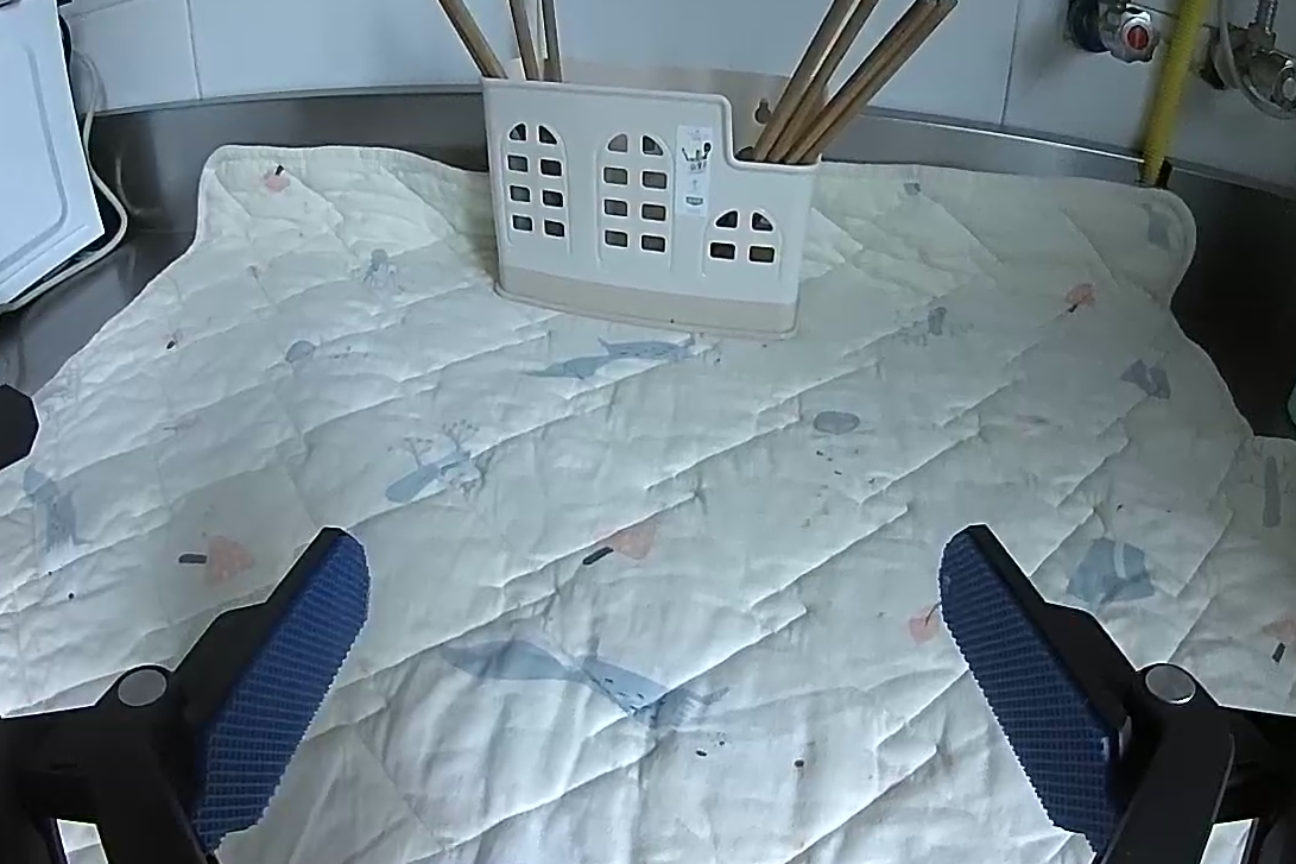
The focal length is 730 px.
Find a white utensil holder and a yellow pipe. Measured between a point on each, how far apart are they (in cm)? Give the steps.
White utensil holder: pixel (627, 213), depth ~ 41.1 cm
Yellow pipe: pixel (1156, 132), depth ~ 42.2 cm
Difference in the image plane ~ 38.6 cm
Depth difference = 42.2 - 41.1 = 1.1 cm
Distance = sqrt(difference in the image plane**2 + depth difference**2) = sqrt(38.6**2 + 1.1**2) = 38.6 cm
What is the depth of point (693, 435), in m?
0.35
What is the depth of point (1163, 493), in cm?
29.9
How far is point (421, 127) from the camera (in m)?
0.51
